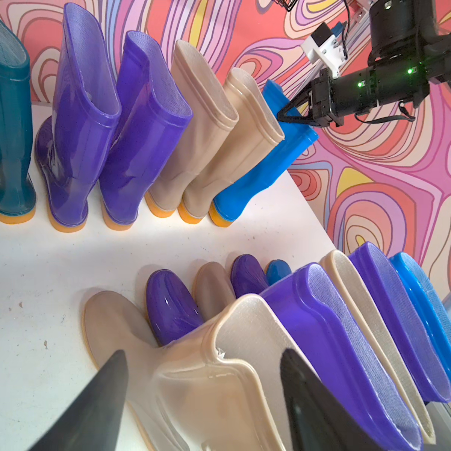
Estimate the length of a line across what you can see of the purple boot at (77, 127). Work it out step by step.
True span ≈ 28.3 cm
Edges: (56, 228), (99, 25)
Span in pixels = √((99 − 56)² + (228 − 25)²) = 208 px
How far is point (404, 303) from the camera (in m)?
0.30
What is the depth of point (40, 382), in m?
0.32
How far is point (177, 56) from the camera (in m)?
0.38
